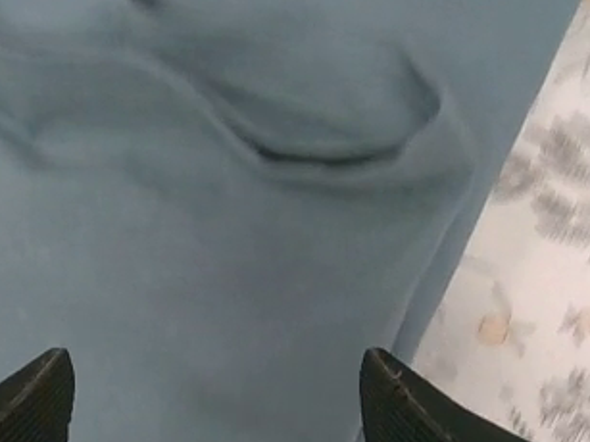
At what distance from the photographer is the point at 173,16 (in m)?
0.256

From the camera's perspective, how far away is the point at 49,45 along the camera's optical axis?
0.817 ft

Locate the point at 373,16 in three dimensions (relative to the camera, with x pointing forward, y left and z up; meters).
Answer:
(0.250, -0.025, 0.065)

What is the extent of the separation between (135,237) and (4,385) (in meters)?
0.127

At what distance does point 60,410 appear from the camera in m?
0.131

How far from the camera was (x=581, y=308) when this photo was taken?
0.241 metres

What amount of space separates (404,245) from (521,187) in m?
0.044

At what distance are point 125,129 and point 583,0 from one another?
15.2 cm

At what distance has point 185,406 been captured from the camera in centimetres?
23.6

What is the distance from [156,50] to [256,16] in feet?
0.123

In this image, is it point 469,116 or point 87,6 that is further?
point 87,6

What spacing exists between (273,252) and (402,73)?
0.220 ft

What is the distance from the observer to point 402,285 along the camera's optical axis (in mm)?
237

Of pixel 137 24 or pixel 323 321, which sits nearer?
pixel 323 321

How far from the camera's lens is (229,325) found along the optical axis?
23.7cm

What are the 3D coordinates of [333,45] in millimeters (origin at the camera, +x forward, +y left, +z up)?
(246, -12, 55)

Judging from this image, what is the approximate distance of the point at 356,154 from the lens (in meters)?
0.233

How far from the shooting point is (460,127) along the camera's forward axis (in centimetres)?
23.1

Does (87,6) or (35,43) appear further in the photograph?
(87,6)

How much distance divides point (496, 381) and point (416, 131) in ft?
0.270

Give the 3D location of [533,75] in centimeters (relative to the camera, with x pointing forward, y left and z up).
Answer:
(24.2, -7.2, 4.4)
